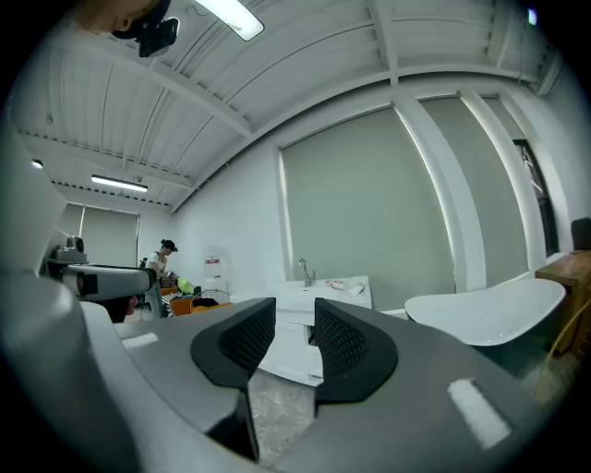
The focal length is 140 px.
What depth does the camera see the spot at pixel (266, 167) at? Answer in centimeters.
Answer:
170.4 cm
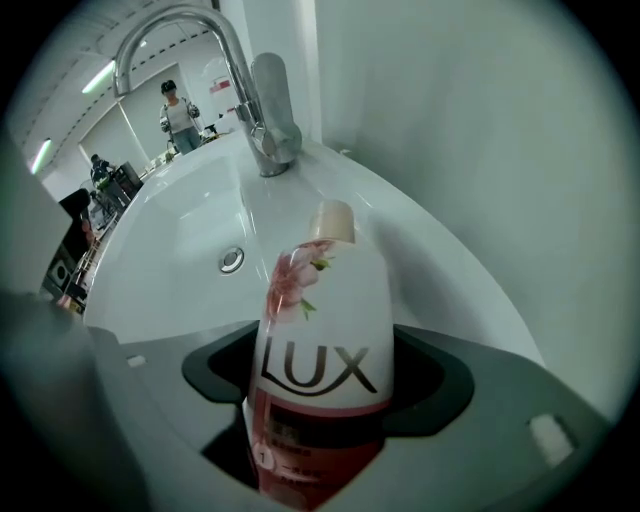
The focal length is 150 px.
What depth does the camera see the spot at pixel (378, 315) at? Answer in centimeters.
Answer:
7.5 cm
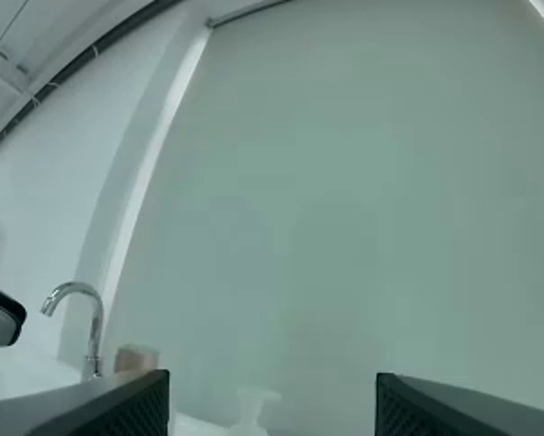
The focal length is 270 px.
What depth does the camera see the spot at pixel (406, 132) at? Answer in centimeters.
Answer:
66.1 cm
